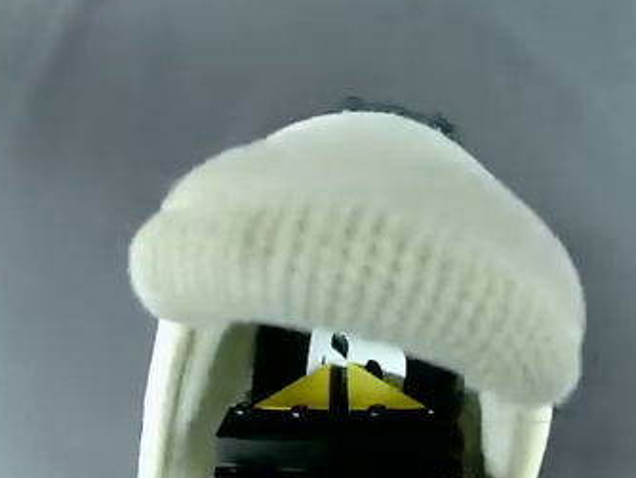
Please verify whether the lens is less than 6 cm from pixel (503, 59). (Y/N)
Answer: N
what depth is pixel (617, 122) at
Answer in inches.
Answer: around 5.0 in
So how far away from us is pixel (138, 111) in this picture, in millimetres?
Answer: around 148 mm
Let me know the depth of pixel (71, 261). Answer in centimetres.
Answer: around 15.2 cm
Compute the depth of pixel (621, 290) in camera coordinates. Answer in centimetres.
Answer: around 12.9 cm
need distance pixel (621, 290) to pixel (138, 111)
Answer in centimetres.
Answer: around 21.3 cm
